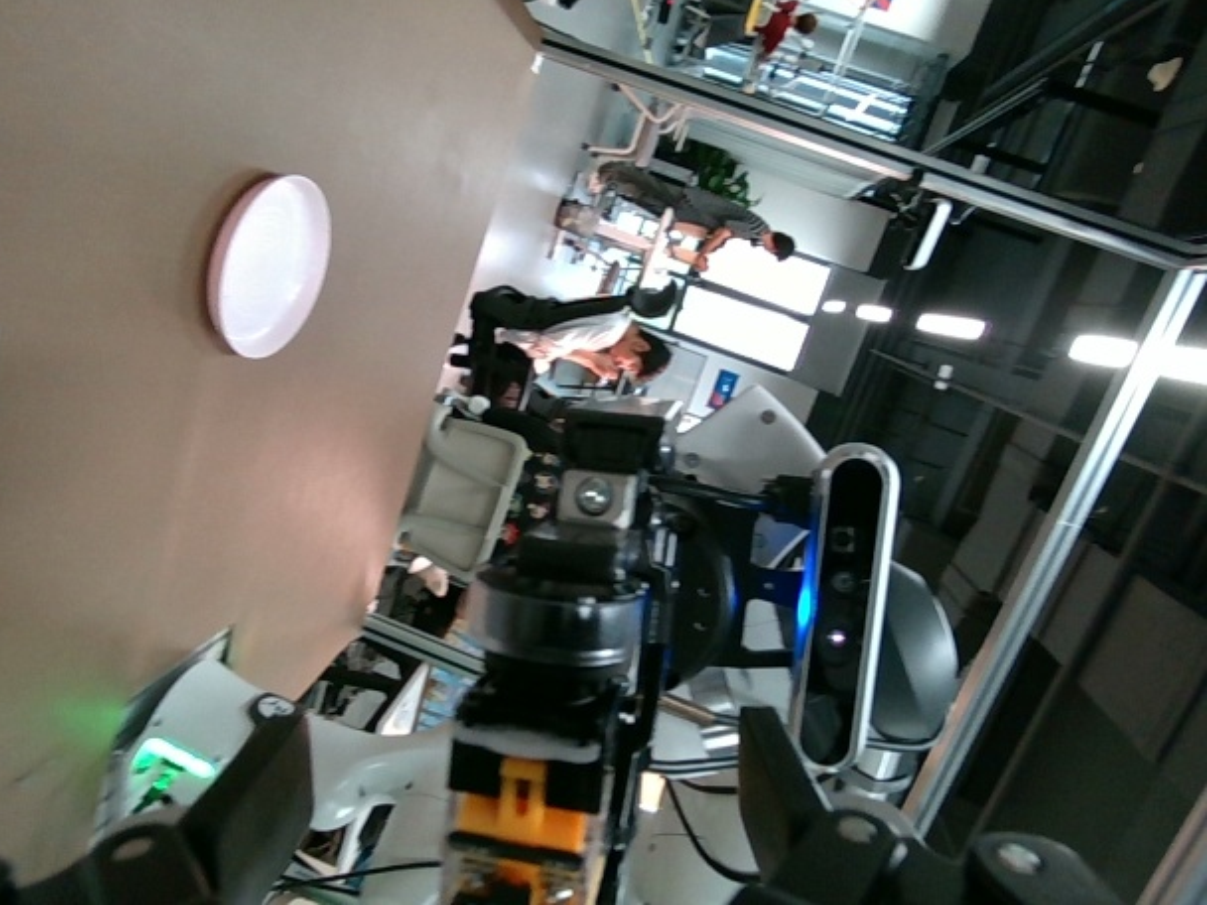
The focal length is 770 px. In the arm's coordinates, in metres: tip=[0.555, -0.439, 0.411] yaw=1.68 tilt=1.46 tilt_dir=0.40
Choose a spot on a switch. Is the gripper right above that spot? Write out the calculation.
Switch: pixel (538, 796)
Where the gripper would land: (529, 728)
Offset right in the image ≈ -0.008 m
Offset up in the image ≈ 0.021 m, after correcting for the viewing angle (in raw pixels, the point is below the landing spot)
Image right, in the arm's axes = (cos(yaw), sin(yaw)) = (cos(1.68), sin(1.68)) = (-0.109, 0.994)
Image up, in the arm's axes = (-sin(yaw), cos(yaw)) = (-0.994, -0.109)
Move = offset right × image right + offset up × image up = -0.008 × (-0.109, 0.994) + 0.021 × (-0.994, -0.109) = (-0.020, -0.010) m
Target = tip + move = (0.555, -0.439) + (-0.020, -0.010) = (0.535, -0.449) m
Length of the move = √((-0.020)² + (-0.010)²) = 0.022 m
Lined up (within 0.02 m)? 0.022 ≥ 0.02, so no
